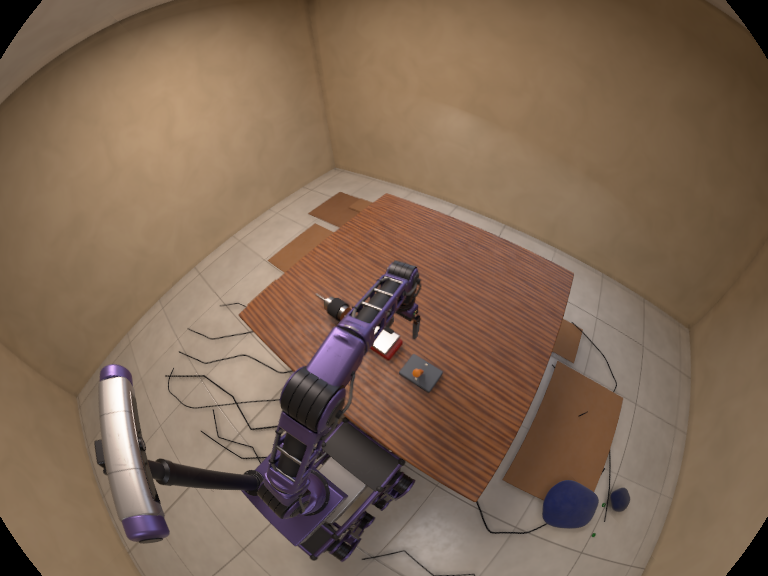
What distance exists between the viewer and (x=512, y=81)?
158.6 centimetres

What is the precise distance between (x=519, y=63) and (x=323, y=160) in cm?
285.4

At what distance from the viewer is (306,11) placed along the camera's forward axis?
1889 millimetres

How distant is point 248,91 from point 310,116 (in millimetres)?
974

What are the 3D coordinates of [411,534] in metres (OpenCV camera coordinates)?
(0.157, 1.407, 1.076)

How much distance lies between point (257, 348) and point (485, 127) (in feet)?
9.041

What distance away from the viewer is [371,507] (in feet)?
3.942

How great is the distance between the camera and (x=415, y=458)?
2.570 ft

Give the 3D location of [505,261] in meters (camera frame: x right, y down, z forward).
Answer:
(0.640, -0.140, 1.316)

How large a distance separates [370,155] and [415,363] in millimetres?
2988

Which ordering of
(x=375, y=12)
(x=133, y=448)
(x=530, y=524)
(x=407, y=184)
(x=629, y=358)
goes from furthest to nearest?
(x=407, y=184)
(x=375, y=12)
(x=629, y=358)
(x=530, y=524)
(x=133, y=448)

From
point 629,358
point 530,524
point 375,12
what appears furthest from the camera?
point 375,12

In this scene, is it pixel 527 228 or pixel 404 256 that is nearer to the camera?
pixel 404 256

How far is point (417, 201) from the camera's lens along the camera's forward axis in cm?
300.2

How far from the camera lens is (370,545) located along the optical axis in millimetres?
1040

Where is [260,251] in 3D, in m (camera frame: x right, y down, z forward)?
(-1.319, -0.390, 2.655)

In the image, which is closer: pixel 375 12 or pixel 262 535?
pixel 262 535

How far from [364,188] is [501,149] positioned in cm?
177.1

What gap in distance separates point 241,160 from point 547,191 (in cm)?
321.9

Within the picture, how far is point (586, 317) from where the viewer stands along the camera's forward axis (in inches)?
73.47

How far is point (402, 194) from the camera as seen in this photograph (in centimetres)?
311.8

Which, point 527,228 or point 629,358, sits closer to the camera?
point 629,358

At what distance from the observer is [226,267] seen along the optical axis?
2550mm
